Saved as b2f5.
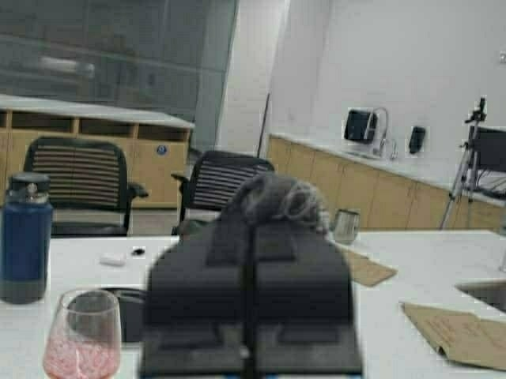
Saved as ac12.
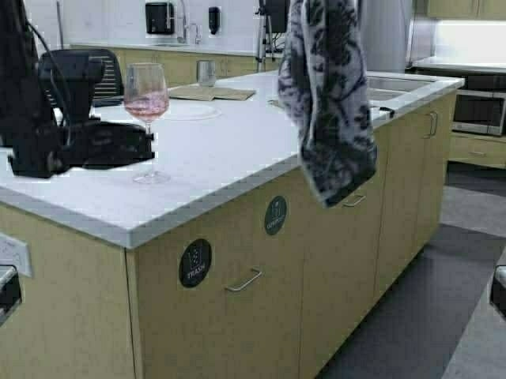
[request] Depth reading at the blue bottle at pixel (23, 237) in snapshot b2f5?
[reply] Approximately 0.91m
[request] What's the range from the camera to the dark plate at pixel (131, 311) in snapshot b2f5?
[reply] Approximately 0.97m
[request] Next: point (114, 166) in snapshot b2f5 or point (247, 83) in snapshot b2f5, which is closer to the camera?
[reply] Point (114, 166) in snapshot b2f5
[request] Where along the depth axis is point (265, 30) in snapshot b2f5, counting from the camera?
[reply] Approximately 5.70m
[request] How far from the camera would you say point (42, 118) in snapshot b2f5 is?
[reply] Approximately 3.92m
